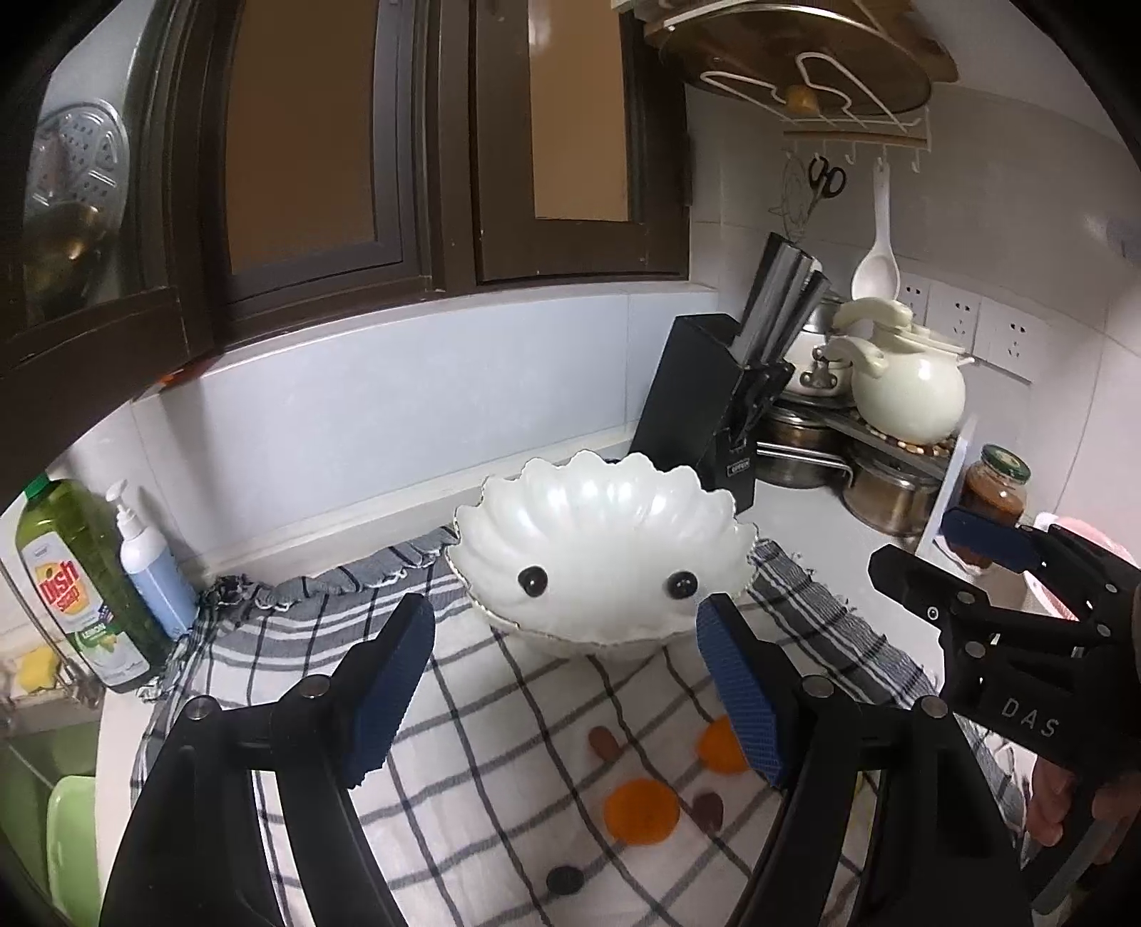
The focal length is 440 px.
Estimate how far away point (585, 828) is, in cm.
22.2
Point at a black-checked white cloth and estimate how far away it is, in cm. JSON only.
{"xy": [489, 793], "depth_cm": 24.5}
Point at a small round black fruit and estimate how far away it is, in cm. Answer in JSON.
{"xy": [533, 580], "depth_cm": 39.8}
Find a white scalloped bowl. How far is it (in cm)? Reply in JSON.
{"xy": [607, 533], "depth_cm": 49.0}
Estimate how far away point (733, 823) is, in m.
0.212
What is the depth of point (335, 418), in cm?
40.5
